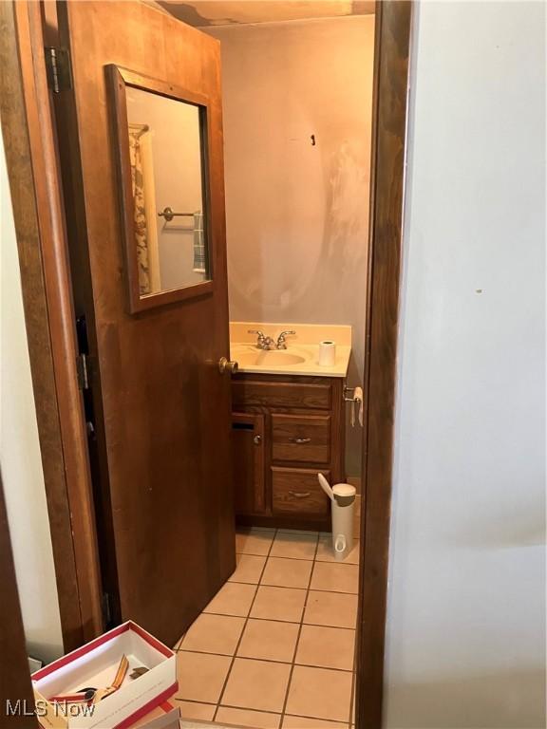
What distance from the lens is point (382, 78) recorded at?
3.50ft

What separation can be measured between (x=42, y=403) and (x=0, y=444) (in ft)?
0.57

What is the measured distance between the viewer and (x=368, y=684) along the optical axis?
1.39 m

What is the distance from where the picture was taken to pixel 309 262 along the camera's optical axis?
2.96 meters

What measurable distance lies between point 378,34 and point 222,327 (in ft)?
4.17

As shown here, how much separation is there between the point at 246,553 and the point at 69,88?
1971mm

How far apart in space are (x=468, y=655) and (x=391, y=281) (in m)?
0.87

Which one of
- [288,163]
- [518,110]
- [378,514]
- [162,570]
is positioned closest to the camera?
[518,110]

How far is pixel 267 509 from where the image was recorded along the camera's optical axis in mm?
2746

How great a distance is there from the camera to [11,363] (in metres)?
1.42

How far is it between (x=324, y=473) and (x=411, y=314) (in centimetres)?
160

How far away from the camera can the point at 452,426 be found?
3.96ft

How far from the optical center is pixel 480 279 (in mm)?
1128

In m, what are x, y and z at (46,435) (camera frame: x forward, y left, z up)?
(1.45, 0.56, -0.17)

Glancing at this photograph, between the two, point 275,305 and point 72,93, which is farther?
point 275,305

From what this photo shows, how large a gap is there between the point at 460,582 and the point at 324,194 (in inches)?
80.3

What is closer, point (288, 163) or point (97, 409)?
point (97, 409)

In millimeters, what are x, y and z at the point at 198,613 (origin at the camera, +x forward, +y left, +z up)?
(2203, 278, -929)

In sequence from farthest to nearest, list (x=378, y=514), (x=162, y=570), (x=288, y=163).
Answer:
(x=288, y=163), (x=162, y=570), (x=378, y=514)

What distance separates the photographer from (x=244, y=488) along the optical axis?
8.97ft

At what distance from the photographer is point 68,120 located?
138 cm

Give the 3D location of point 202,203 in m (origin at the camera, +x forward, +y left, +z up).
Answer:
(2.00, 0.24, 0.54)

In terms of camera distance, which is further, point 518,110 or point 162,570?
point 162,570
